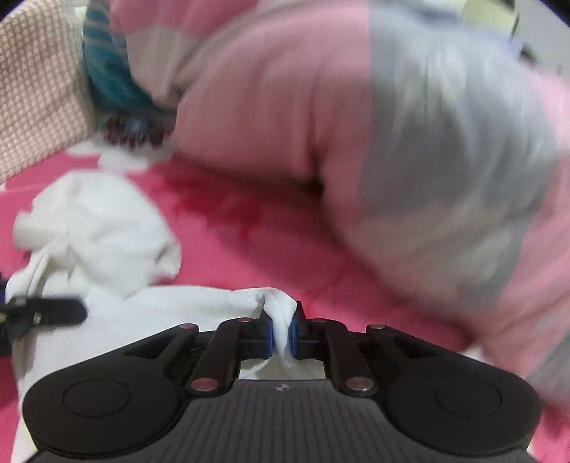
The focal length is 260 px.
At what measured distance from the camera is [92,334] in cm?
12.0

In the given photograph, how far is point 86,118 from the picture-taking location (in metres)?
0.268

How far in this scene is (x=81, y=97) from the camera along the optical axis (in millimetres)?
255

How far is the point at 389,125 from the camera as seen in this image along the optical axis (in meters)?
0.114

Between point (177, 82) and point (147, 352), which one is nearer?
point (147, 352)

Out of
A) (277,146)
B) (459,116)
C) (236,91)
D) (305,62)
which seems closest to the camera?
(459,116)

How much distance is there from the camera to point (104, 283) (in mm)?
151

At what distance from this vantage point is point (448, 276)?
0.162m

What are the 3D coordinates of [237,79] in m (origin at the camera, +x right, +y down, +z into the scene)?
(-0.029, -0.106, 0.145)

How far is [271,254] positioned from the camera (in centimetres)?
22.3

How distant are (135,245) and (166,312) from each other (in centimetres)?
5.7

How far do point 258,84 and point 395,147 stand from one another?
0.088m

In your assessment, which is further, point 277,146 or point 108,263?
point 277,146

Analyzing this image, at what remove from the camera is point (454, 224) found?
5.31 inches

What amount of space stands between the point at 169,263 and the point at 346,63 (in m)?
0.168

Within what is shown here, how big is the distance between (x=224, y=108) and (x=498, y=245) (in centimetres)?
20.9

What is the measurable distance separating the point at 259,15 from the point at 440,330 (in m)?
0.293

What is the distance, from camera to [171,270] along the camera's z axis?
17.9 centimetres

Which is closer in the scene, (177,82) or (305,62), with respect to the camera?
(305,62)

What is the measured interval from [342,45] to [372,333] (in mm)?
126

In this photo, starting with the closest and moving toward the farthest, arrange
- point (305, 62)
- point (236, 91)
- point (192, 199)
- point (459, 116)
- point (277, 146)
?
point (459, 116)
point (305, 62)
point (236, 91)
point (277, 146)
point (192, 199)

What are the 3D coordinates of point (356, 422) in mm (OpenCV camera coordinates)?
(15, 36, 43)

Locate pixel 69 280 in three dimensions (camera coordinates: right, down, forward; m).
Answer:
(-0.154, 0.026, 0.146)
